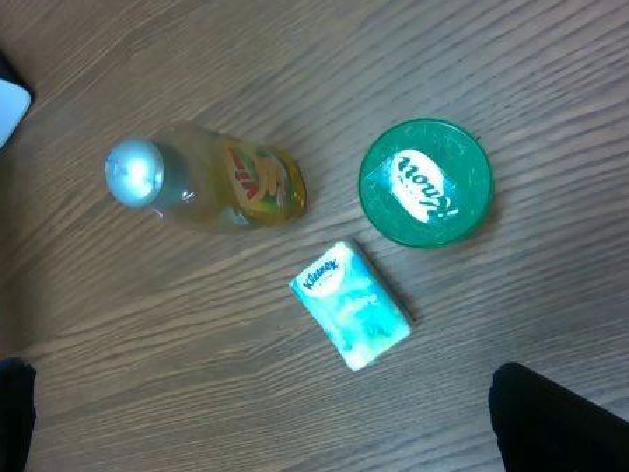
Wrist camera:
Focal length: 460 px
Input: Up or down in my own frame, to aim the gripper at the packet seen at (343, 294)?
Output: down
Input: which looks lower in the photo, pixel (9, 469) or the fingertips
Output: pixel (9, 469)
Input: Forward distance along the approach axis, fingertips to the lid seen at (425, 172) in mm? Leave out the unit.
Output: 141
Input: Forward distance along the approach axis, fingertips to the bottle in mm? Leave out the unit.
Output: 145
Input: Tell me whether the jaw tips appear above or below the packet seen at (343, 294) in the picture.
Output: below
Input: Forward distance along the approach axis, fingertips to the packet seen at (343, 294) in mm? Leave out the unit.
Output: 179
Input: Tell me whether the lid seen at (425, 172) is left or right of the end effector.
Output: right
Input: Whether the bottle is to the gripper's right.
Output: no
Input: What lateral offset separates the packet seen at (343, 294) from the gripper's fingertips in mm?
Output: 45 right
